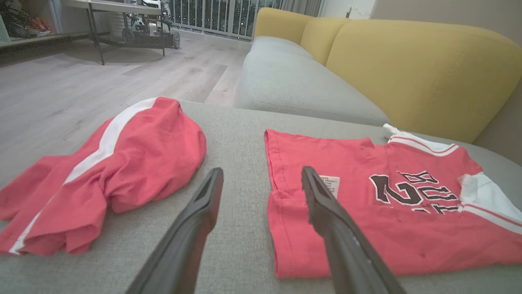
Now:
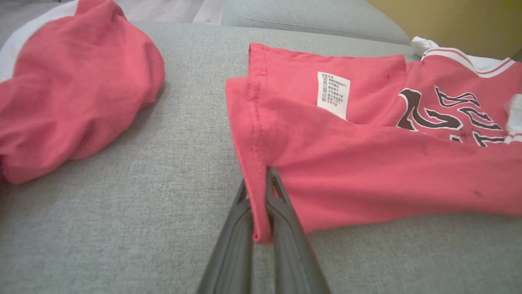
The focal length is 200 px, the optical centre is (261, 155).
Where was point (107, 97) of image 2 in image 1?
[179, 166]
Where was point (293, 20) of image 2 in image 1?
[294, 103]
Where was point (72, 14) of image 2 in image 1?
[151, 106]
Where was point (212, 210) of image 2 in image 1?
[233, 239]
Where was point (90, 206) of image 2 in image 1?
[161, 230]
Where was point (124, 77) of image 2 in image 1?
[186, 153]
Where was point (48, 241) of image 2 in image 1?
[135, 249]
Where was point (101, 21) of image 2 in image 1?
[173, 116]
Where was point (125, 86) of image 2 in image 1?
[187, 159]
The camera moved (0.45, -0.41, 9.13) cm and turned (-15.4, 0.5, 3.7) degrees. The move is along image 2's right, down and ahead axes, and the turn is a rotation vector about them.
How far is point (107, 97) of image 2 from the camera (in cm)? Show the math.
Same point in image 1: (179, 166)
Lens distortion: small
Without the rotation = (179, 166) rotated by (15.4, -0.5, -3.7) degrees = (175, 117)
Shift in x = 175 - 107 = 68 px
Pixels from centre = 175 - 261 = -86 px
Depth = (focal length × move right - pixels from centre × move ahead) / shift = (200 × 0.45 - (-86) × 9.13) / 68 = (90 - (-785.18)) / 68 = 875.18 / 68 = 12.9 cm
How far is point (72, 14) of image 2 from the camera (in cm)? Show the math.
Same point in image 1: (151, 106)
Lens distortion: too large to triangulate
Estimated depth ≈ 17.4 cm
